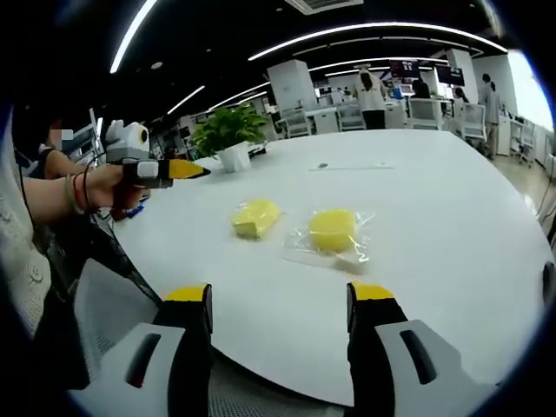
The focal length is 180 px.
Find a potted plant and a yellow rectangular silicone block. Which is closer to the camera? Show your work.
Potted plant: at (224, 135), depth: about 73.1 cm
Yellow rectangular silicone block: at (254, 221), depth: about 36.7 cm
Compare the depths: 36.7 < 73.1
Closer: yellow rectangular silicone block
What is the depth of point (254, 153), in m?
1.038
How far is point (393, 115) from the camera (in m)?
2.233
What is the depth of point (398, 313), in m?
0.061
